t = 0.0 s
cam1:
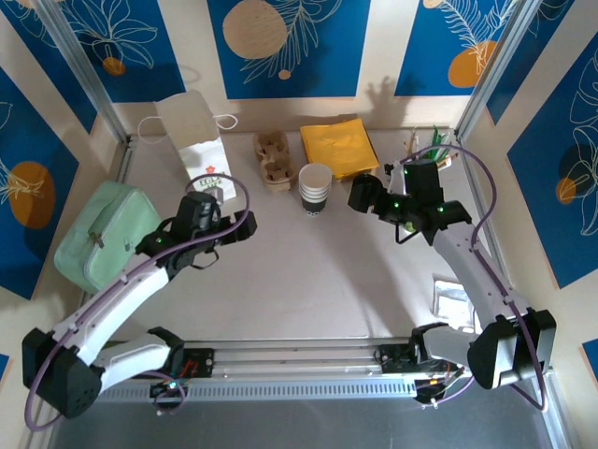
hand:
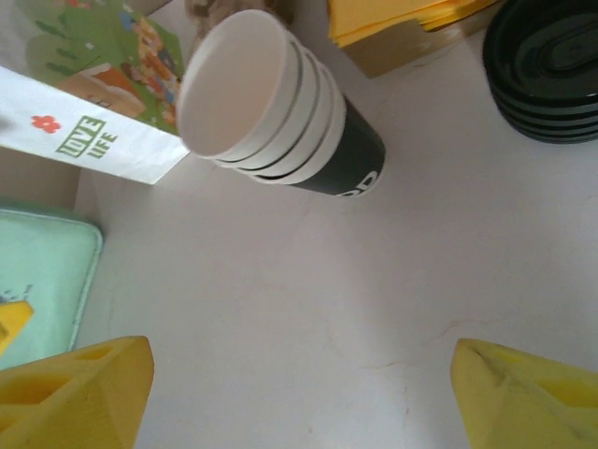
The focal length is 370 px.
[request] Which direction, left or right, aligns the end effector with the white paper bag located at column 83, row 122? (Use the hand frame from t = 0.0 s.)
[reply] left
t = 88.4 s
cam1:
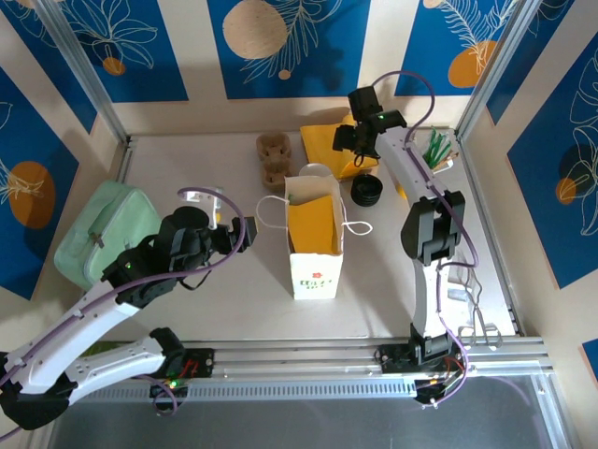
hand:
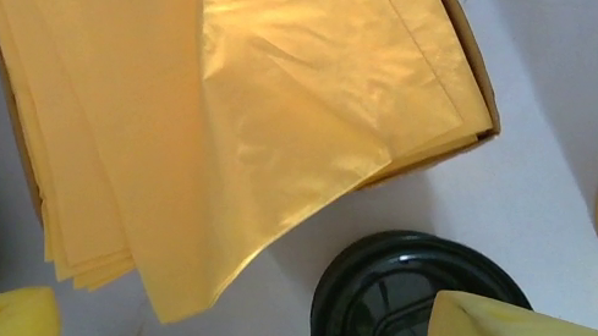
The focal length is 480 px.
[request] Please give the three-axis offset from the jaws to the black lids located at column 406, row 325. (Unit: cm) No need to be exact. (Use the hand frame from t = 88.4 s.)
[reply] right: 7 centimeters, then down: 9 centimeters, then forward: 8 centimeters
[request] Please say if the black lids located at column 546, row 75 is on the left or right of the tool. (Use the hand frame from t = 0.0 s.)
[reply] right
